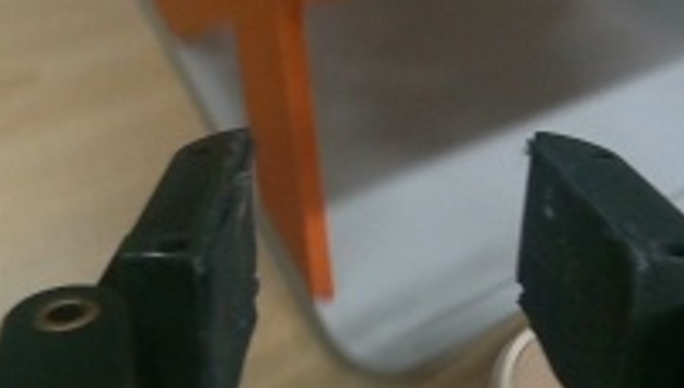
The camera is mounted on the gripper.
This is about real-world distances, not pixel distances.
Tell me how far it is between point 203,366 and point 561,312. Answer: 45 mm
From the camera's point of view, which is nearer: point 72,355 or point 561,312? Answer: point 72,355
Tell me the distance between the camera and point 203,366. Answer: 77 mm
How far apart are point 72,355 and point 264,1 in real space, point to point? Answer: 148 mm
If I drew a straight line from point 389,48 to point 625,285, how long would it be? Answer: 225 mm
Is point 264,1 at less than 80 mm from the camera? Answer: nope
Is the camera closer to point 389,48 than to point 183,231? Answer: nope
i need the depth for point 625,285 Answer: 77 mm
